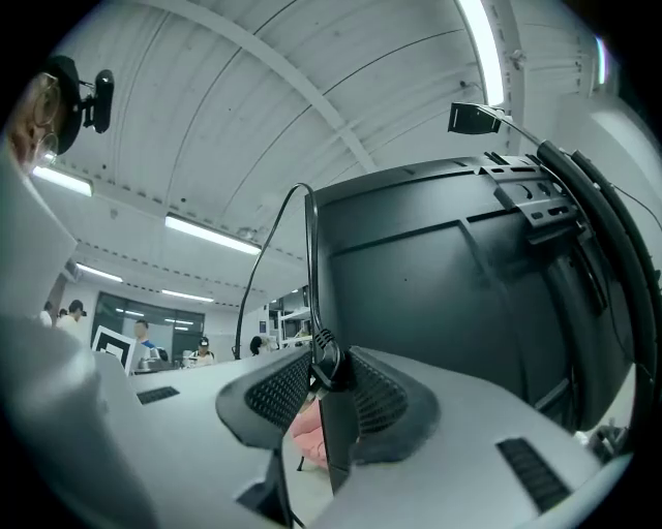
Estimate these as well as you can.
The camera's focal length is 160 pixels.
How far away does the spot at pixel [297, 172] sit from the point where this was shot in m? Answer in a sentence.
In this image, the depth of the spot at pixel [297, 172] is roughly 1.47 meters.
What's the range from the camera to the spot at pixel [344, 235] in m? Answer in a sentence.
As far as I can tell, the spot at pixel [344, 235] is 0.28 meters from the camera.
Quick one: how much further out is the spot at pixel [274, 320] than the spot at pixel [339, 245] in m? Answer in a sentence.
Taking the spot at pixel [339, 245] as the reference, the spot at pixel [274, 320] is farther away by 4.71 meters.
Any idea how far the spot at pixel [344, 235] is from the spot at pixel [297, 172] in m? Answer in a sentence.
The Euclidean distance from the spot at pixel [344, 235] to the spot at pixel [297, 172] measures 1.57 meters.
